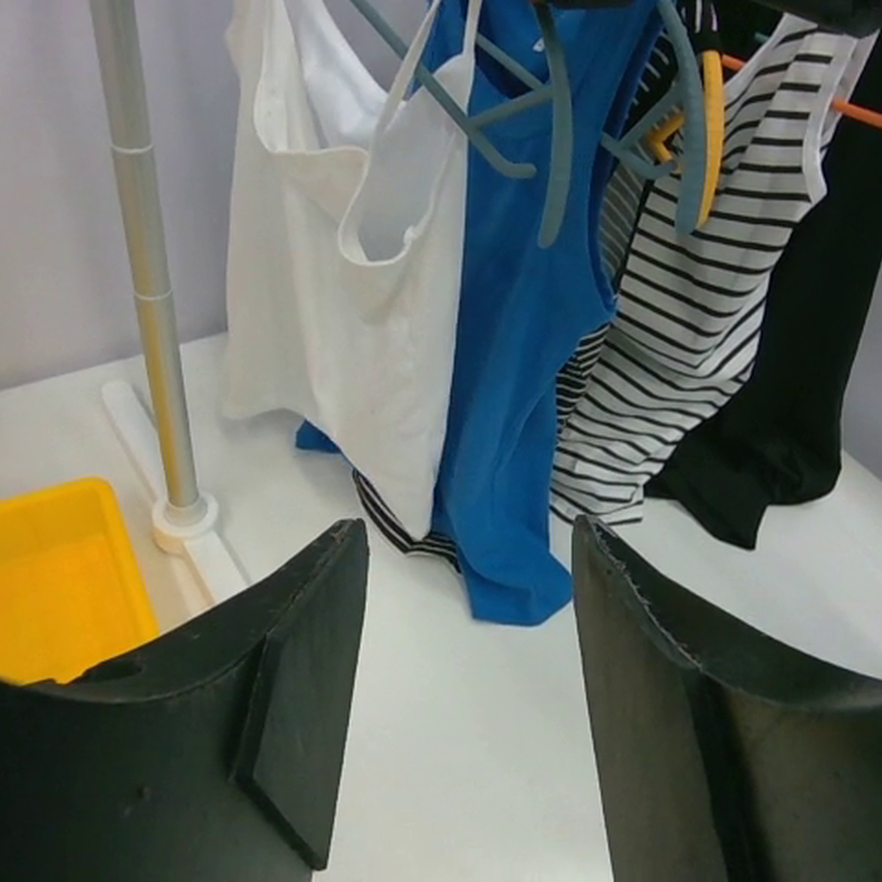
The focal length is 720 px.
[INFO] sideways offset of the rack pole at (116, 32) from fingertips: Left by 0.171 metres.
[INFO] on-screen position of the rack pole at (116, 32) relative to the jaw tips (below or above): Above.
